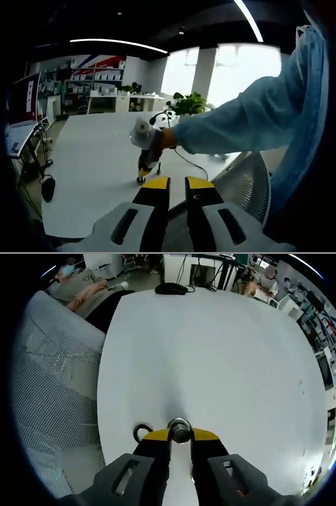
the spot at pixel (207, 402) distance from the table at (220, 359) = 0.09 m
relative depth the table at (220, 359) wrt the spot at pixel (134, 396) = 0.03 m
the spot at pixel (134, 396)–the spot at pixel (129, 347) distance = 0.11 m
